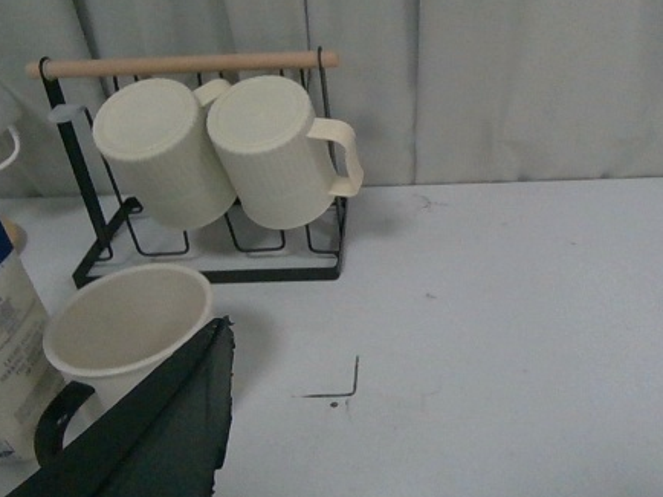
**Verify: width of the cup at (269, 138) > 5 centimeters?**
yes

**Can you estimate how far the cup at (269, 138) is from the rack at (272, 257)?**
approx. 0.150 meters

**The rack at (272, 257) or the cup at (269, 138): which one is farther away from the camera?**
the rack

